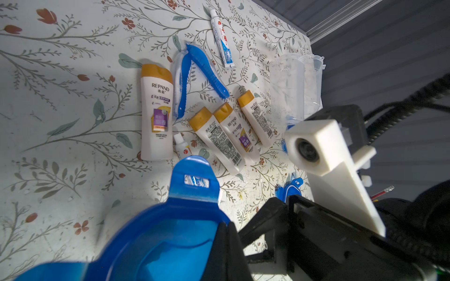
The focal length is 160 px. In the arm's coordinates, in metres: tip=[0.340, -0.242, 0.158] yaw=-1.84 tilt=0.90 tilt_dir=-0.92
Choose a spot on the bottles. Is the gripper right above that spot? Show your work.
Bottles: pixel (224, 137)
Going straight down, the gripper lands at: (157, 200)
Error right in the image ≈ 0.091 m
Error up in the image ≈ 0.087 m
Image right, in the arm's axes = (cos(yaw), sin(yaw)) = (cos(-1.84), sin(-1.84)) = (-0.266, -0.964)
Image up, in the arm's axes = (-sin(yaw), cos(yaw)) = (0.964, -0.266)
Move = error right × image right + error up × image up = 0.091 × (-0.266, -0.964) + 0.087 × (0.964, -0.266) = (0.060, -0.111) m
New position = tip + move = (0.340, -0.242) + (0.060, -0.111) = (0.400, -0.353) m
Length of the move = √(0.060² + (-0.111)²) = 0.126 m
Lined up (within 0.02 m)? 0.126 ≥ 0.02, so no
